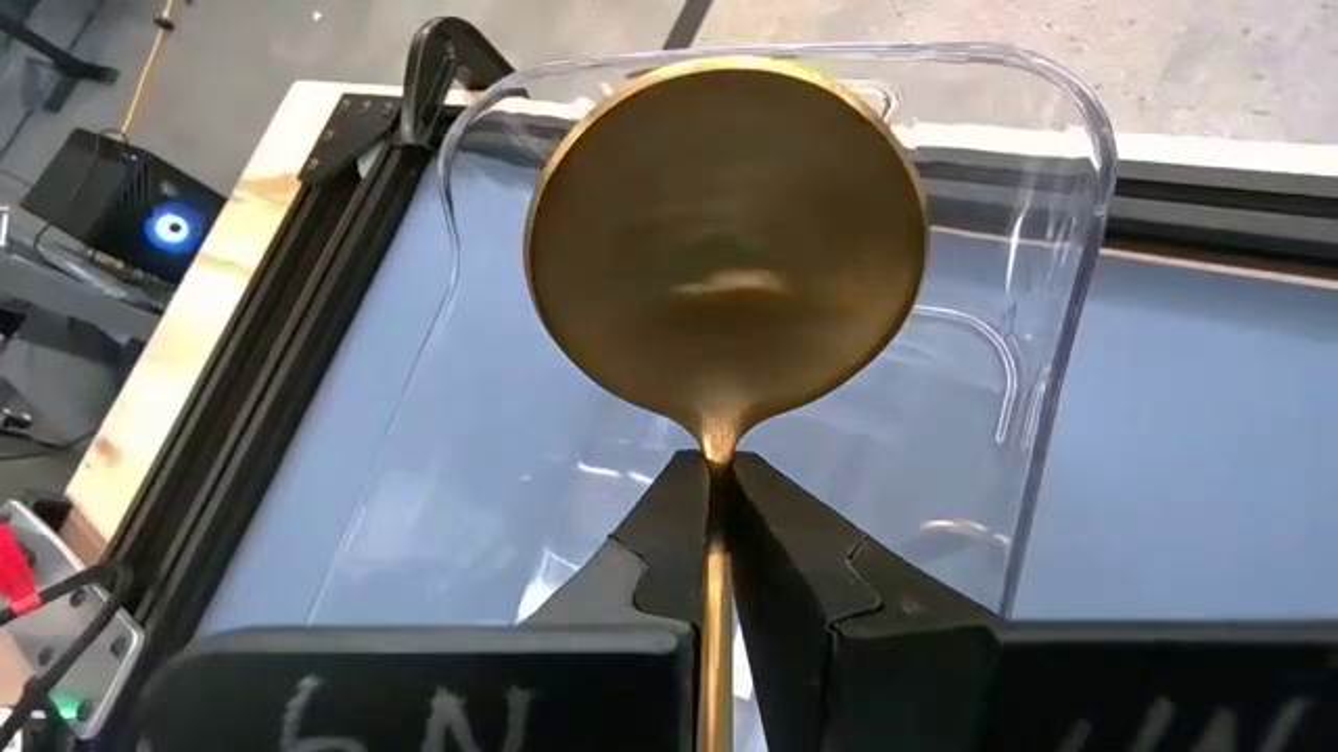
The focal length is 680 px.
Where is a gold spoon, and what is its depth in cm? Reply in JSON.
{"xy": [722, 232], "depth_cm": 10.5}
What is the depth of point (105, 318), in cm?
116.7
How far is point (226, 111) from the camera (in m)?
2.399
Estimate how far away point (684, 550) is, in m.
0.072
